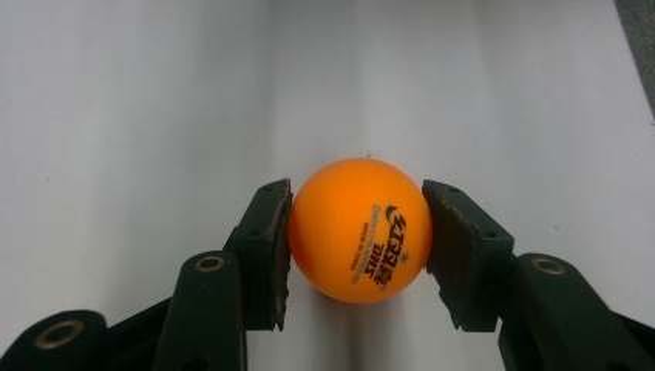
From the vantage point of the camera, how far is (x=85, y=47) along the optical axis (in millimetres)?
160

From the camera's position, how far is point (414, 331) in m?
0.12

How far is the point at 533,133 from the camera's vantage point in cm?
14.1

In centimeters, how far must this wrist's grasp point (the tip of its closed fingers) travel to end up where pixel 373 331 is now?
4.7

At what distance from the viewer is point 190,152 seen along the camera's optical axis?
0.472 ft

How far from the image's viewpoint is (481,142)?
0.14m

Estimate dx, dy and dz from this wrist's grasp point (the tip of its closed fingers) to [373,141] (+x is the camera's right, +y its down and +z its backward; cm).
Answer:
(1.0, -2.6, -2.9)

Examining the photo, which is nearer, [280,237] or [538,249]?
[280,237]

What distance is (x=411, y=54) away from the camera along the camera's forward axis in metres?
0.15

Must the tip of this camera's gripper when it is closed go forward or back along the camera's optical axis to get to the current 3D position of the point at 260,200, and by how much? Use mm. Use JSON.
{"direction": "back", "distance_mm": 29}

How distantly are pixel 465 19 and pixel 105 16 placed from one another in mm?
174

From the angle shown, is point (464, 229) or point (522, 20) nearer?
point (464, 229)

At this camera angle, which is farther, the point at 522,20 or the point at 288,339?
the point at 522,20

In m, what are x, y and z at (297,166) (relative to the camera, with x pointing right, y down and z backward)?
(-0.013, -0.008, -0.140)

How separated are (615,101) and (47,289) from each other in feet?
0.81

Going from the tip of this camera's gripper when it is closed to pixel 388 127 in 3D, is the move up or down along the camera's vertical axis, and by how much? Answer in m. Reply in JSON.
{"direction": "up", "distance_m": 0.032}

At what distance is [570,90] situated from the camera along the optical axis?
0.14 meters

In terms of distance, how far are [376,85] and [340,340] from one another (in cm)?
10.6

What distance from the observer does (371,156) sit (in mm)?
140

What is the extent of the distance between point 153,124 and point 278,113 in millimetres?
56

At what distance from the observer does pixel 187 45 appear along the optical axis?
6.21 inches

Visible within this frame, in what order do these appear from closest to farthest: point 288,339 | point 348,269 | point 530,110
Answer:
point 348,269 → point 288,339 → point 530,110

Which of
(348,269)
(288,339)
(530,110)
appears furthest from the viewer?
(530,110)

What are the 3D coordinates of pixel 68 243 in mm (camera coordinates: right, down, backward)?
(-105, 23, -135)

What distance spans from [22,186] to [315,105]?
130mm

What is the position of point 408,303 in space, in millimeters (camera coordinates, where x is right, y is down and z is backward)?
(30, 44, -125)

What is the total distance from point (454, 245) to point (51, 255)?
0.15 m
